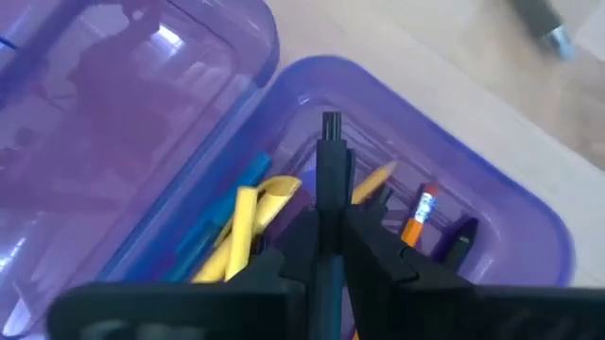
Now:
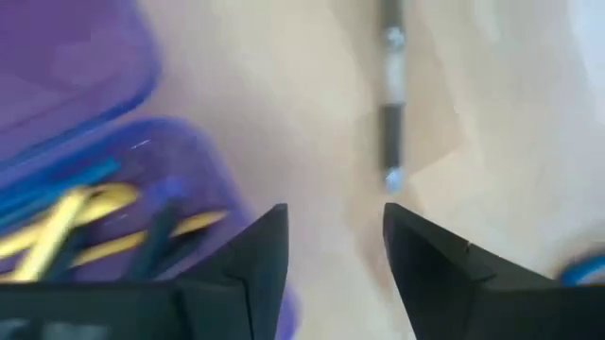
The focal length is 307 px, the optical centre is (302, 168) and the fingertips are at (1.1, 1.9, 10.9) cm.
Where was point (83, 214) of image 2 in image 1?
[259, 216]
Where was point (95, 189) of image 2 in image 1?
[259, 188]
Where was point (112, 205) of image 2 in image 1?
[280, 199]
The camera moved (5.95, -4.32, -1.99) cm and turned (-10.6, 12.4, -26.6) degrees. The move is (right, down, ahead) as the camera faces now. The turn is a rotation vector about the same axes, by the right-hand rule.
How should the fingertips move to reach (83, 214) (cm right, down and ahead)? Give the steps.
Same point in image 1: (259, 216)
Lens distortion: small
Corrected for the turn = (259, 216) rotated by (10.6, -12.4, 26.6) degrees = (186, 120)
Parallax in x = 186 - 83 = 103 px
Pixels from centre = 186 - 302 = -116 px
Depth = (focal length × move right - pixels from centre × move ahead) / parallax = (307 × 5.95 - (-116) × (-1.99)) / 103 = (1826.65 - 230.84) / 103 = 1595.81 / 103 = 15.5 cm
Right of the camera ≈ -11.2 cm
Down from the camera ≈ 2.4 cm
From the fingertips = (right, down, depth) - fingertips = (-11.2, 2.4, 15.5) - (1.1, 1.9, 10.9) = (-12.3, 0.5, 4.6) cm
Between the fingers? no
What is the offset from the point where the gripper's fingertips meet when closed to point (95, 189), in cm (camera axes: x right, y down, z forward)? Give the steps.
Same point in image 1: (259, 188)
Lens distortion: small
Corrected for the turn = (259, 188) rotated by (10.6, -12.4, 26.6) degrees = (198, 93)
Parallax in x = 198 - 95 = 103 px
Pixels from centre = 198 - 302 = -104 px
Depth = (focal length × move right - pixels from centre × move ahead) / parallax = (307 × 5.95 - (-104) × (-1.99)) / 103 = (1826.65 - 206.96) / 103 = 1619.69 / 103 = 15.7 cm
Right of the camera = (x - centre x) × depth / focal length = (95 - 302) × 15.7 / 307 = -10.6 cm
Down from the camera = (y - centre y) × depth / focal length = (189 - 168) × 15.7 / 307 = 1.1 cm
From the fingertips = (right, down, depth) - fingertips = (-10.6, 1.1, 15.7) - (1.1, 1.9, 10.9) = (-11.7, -0.8, 4.8) cm
Between the fingers? no
